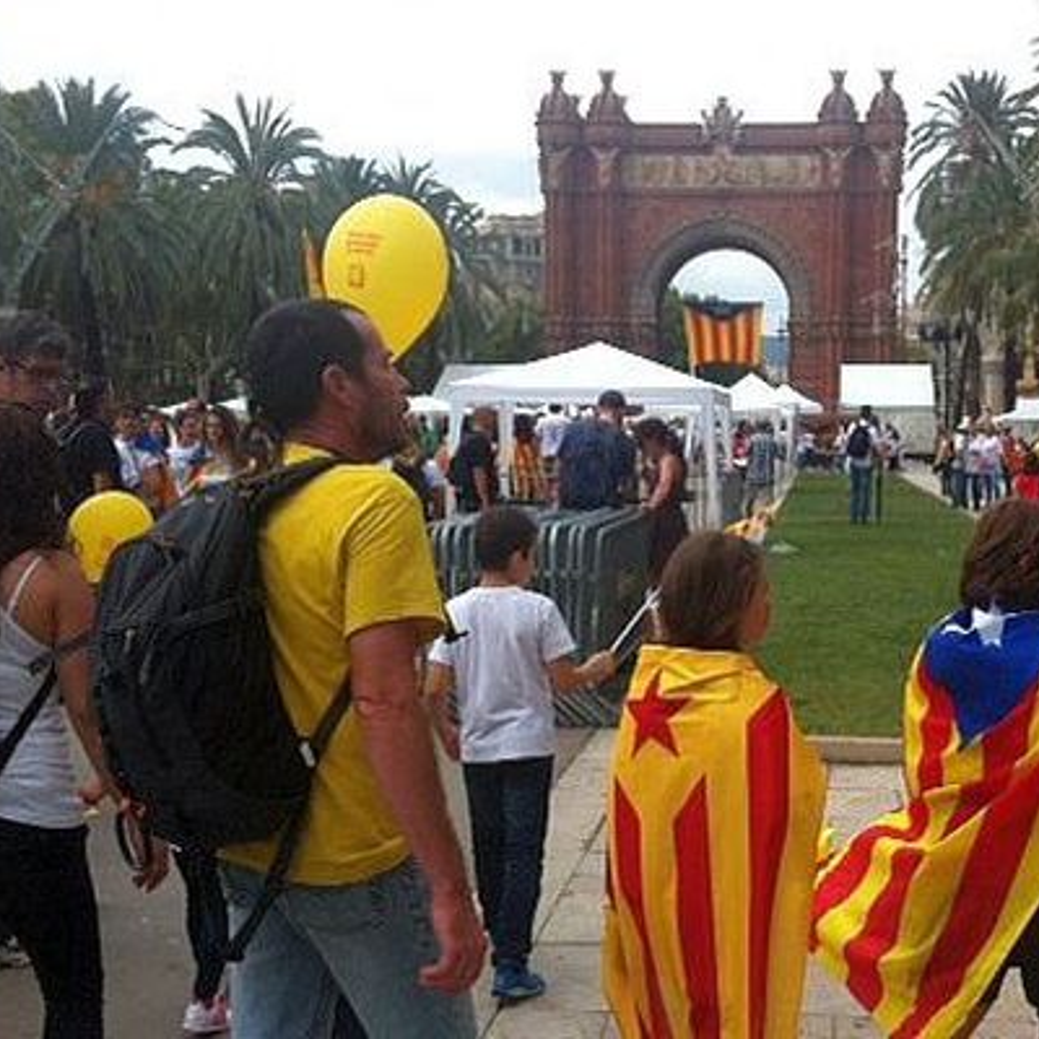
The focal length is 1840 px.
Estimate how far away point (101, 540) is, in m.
6.082
